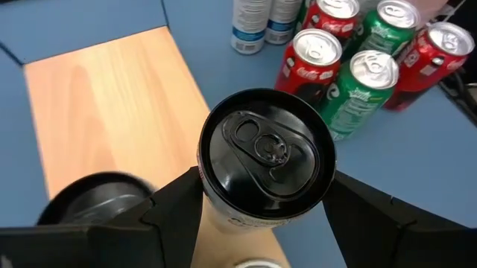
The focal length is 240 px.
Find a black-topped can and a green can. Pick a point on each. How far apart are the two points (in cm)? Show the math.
Black-topped can: pixel (267, 155), depth ≈ 9.8 cm
Green can: pixel (360, 91), depth ≈ 25.5 cm
Difference in the image plane ≈ 12.9 cm
Depth difference = 25.5 - 9.8 = 15.7 cm
Straight-line distance = √(difference in the image plane² + depth difference²) = √(12.9² + 15.7²) = 20.3 cm
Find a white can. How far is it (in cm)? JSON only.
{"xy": [279, 18], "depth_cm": 37.2}
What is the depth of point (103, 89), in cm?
30.9
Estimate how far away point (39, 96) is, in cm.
29.4
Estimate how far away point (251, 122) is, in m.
0.104
